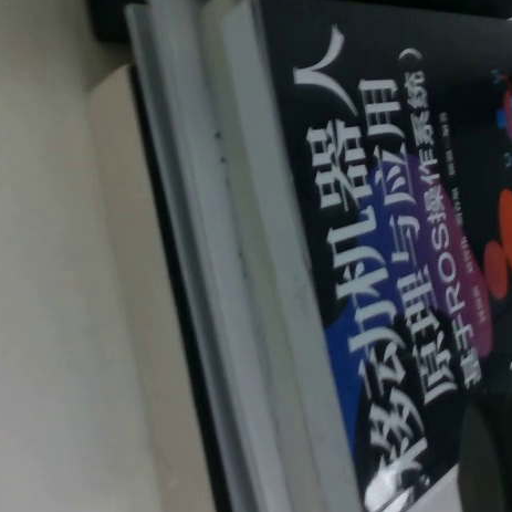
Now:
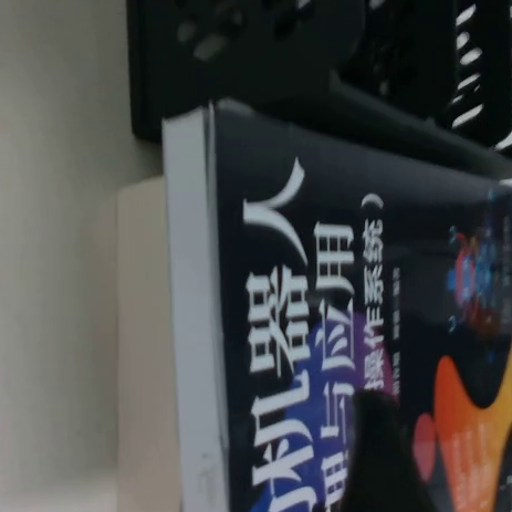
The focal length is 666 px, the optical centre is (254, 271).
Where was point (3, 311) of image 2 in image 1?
out of view
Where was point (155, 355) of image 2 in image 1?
[152, 249]
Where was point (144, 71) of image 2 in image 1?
out of view
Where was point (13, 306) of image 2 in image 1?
[7, 225]
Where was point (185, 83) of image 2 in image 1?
out of view
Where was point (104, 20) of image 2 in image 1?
out of view
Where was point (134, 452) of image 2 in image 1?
[155, 344]
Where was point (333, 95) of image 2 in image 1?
out of view
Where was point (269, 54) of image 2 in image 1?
out of view
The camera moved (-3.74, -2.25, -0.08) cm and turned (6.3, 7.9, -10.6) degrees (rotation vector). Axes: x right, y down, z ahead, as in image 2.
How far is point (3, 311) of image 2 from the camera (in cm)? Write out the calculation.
Same point in image 1: out of view, so can't triangulate
Depth ≈ 23.2 cm
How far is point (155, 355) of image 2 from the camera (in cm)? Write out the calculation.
Same point in image 1: (152, 249)
Lens distortion: small
With the camera's turn undone = (152, 249) rotated by (-6.3, -7.9, 10.6) degrees = (55, 295)
Parallax in x = 55 − 155 = -100 px
Pixels from centre = 55 − 254 = -199 px
Depth = (focal length × move right − pixels from centre × move ahead) / parallax = (666 × (-3.74) − (-199) × (-0.08)) / (-100) = (-2490.84 − 15.92) / (-100) = -2506.76 / (-100) = 25.1 cm
